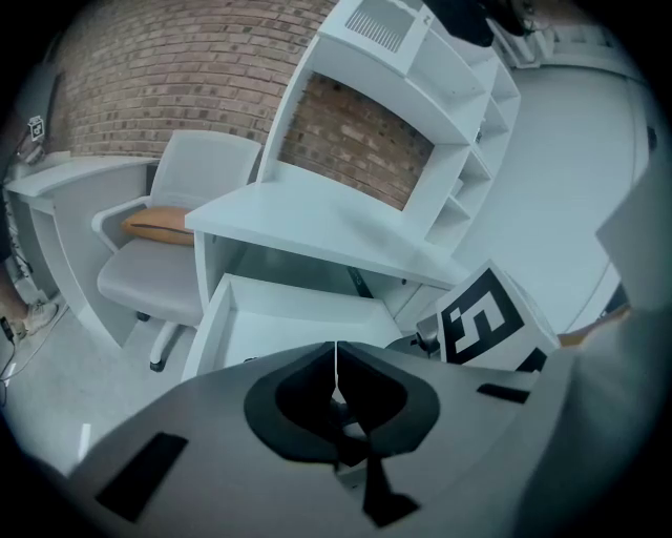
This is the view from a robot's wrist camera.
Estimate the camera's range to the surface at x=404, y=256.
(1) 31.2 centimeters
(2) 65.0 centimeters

1

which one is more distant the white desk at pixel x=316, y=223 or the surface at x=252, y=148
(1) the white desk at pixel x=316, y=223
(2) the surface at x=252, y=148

2

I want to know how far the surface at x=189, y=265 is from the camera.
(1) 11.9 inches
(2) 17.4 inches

2

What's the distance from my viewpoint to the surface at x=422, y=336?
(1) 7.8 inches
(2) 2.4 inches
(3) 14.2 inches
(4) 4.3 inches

4

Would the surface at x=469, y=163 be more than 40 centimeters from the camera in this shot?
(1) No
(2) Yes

2

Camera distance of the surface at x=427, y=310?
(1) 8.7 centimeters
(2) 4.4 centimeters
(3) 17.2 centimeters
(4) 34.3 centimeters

4

